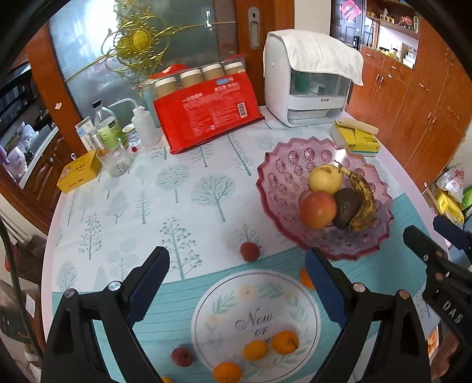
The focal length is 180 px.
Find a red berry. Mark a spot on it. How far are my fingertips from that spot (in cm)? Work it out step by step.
Where the fingertips would meet: pixel (234, 247), depth ~ 13.1 cm
Red berry: pixel (250, 252), depth ~ 27.5 cm
Forward = object depth - fingertip depth = 27.5 - 13.1 = 14.4 cm
Right of the fingertips ~ 2.4 cm
Down from the fingertips ~ 4.7 cm
Straight-line distance = sqrt(forward**2 + right**2 + down**2) = sqrt(14.4**2 + 2.4**2 + 4.7**2) = 15.3 cm
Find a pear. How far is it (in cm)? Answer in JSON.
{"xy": [324, 178], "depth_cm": 31.2}
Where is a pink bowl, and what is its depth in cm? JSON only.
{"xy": [277, 177], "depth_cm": 34.4}
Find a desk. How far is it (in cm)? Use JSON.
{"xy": [177, 188], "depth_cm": 39.4}
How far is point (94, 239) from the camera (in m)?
0.33
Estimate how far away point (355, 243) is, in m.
0.24
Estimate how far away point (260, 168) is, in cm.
31.3
